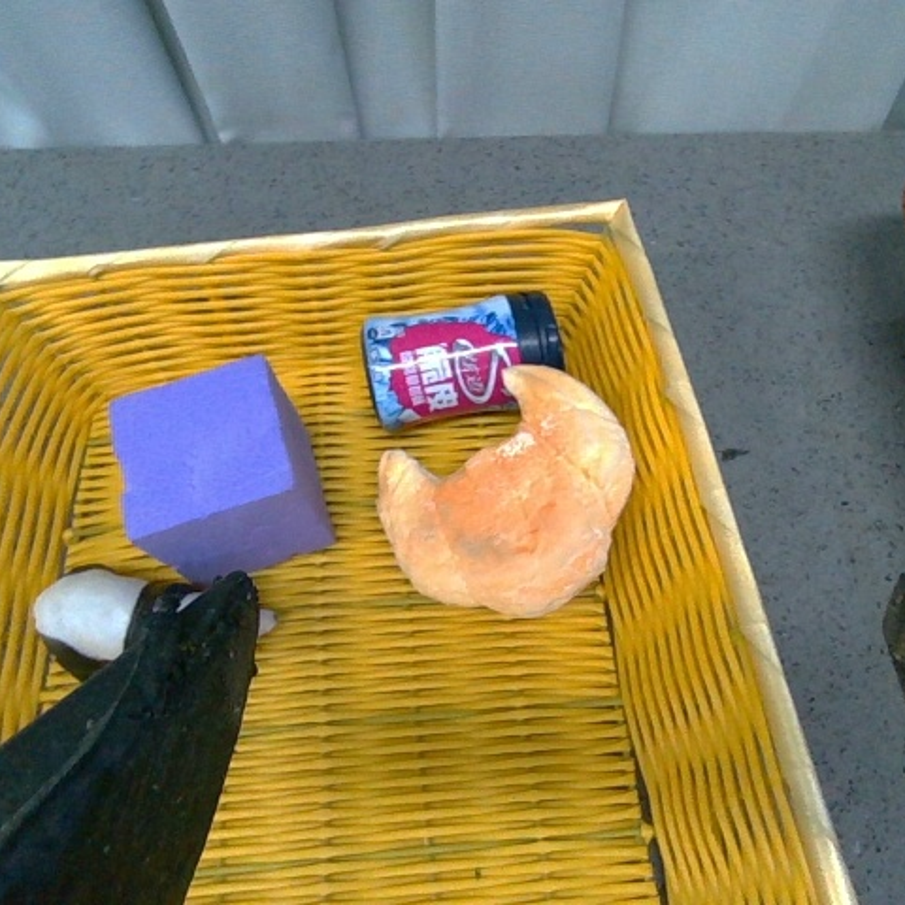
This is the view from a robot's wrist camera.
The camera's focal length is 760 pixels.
- How much do the fingers need to go left or right to get in line with the basket at pixel column 602, row 749? (in inches)
- Right: 1.1 in
- How far is the basket at pixel column 602, row 749 displaced vertically from the end effector's aim, in the end effector frame? (in inches)
- Down: 6.2 in
- Forward distance along the approach axis, fingertips to the basket at pixel column 602, row 749? (in inches)
- 4.1 in
